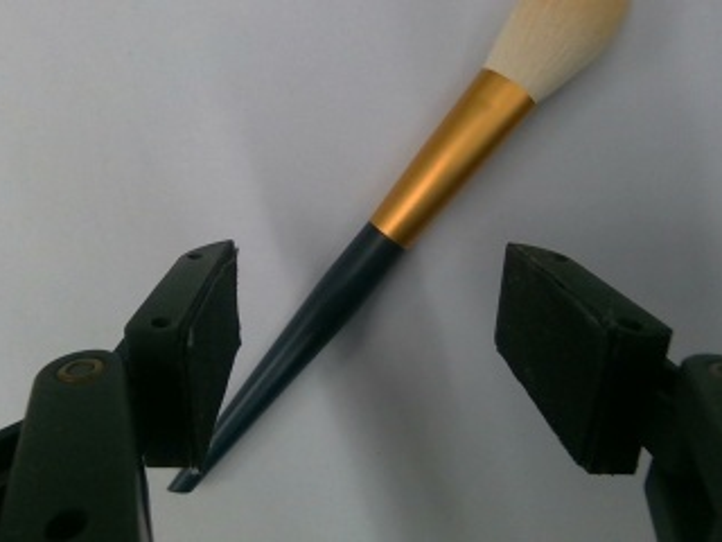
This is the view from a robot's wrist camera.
Is the brush @ (384, 226) in excess of 25 cm from the lens? No
Distance from pixel (16, 256) to the brush @ (384, 226)? (Unit: cm) Leave out the unit. 11.9
What's the depth of pixel (499, 468) in this frame? (Unit: cm) Leave out the unit. 14.4
What distance separates pixel (382, 102) from the camera? (Unit: cm) Leave out the unit. 13.1
camera to pixel (287, 66) distance pls
(Unit: cm) Leave out the unit. 13.2
Range to pixel (16, 256)? (Unit: cm) Leave out the unit. 14.9
